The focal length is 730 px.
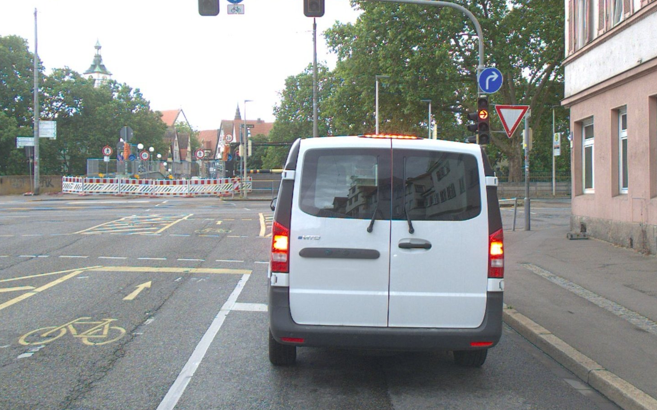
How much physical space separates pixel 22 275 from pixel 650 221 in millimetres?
11200

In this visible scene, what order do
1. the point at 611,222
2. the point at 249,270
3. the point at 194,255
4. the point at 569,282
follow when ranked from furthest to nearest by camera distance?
1. the point at 611,222
2. the point at 194,255
3. the point at 249,270
4. the point at 569,282

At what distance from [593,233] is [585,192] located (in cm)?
165

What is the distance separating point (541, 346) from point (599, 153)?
36.6 ft

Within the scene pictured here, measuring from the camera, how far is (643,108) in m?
14.2

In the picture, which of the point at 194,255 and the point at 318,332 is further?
the point at 194,255

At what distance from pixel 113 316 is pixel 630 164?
11166 millimetres

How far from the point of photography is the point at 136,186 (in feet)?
151

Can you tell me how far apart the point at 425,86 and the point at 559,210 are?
15846 mm

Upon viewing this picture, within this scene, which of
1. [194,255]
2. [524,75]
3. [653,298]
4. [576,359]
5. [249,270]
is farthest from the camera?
[524,75]

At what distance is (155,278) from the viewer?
1110 centimetres

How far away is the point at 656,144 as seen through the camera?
13860mm

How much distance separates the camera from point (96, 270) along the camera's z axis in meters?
11.8

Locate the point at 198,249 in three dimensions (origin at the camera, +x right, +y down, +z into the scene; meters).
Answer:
(-2.66, 0.87, 15.06)

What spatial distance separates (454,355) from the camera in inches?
245

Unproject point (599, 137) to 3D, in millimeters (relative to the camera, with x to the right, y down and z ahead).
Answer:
(6362, -1513, 16953)

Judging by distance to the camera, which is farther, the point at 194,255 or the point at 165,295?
the point at 194,255

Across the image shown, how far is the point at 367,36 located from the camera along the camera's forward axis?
4478cm

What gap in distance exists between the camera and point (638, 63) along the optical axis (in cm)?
1440

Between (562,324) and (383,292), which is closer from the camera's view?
(383,292)

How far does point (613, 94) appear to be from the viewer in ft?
52.0

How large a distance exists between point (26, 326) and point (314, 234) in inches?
152

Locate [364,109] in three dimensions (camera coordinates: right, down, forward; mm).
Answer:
(2203, -5575, 44614)
